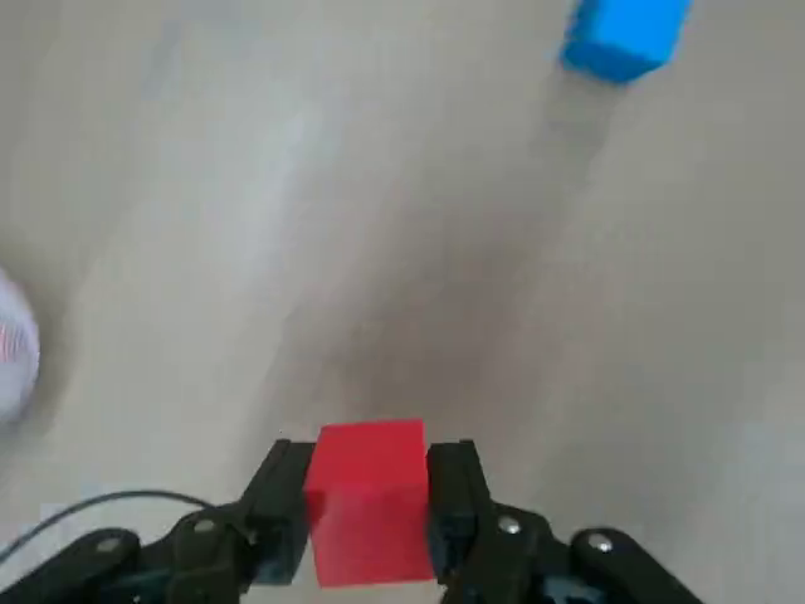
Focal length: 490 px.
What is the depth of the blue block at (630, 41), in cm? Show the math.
True size ≈ 4.5 cm
Opposite edges: (566, 41), (676, 41)
Size in pixels = 676 - 566 = 110 px
Distance = focal length · true size / size in pixels = 490 · 4.5 / 110 = 20.0 cm
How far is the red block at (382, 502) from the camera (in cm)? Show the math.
True size ≈ 2.9 cm
Opposite edges: (308, 507), (426, 500)
Size in pixels = √((426 - 308)² + (507 - 500)²) = 118 px
Distance = focal length · true size / size in pixels = 490 · 2.9 / 118 = 12.0 cm
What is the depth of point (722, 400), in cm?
26.8
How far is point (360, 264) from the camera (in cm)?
23.5
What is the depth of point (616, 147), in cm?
23.5
